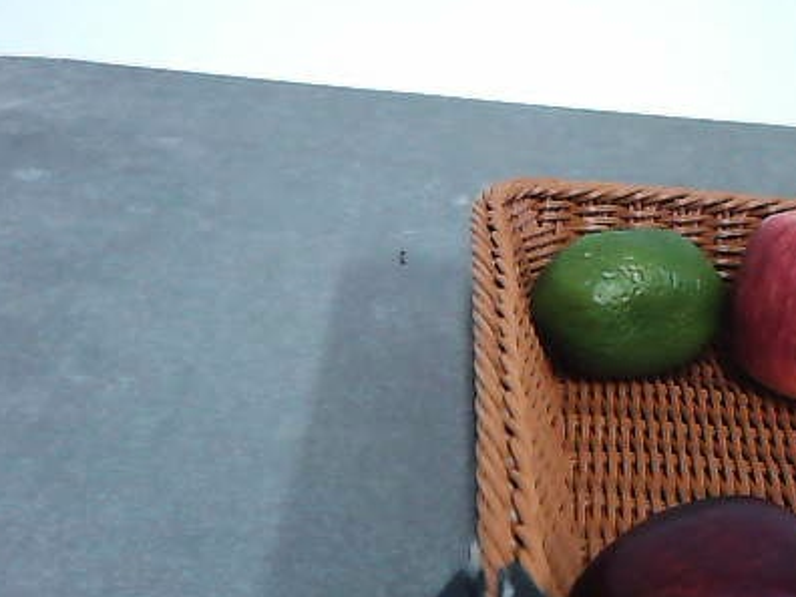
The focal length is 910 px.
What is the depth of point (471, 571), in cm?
13.3
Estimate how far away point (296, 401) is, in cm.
35.3
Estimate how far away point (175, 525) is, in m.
0.291
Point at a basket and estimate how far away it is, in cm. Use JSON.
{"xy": [581, 457], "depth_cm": 32.3}
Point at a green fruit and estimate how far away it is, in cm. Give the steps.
Pixel: (626, 304)
Opposite edges: (627, 230), (627, 376)
Apparent size = 376 - 230 = 146 px
Real size: about 5.7 cm
Depth = focal length * real size / apparent size = 910 * 5.7 / 146 = 35.5 cm
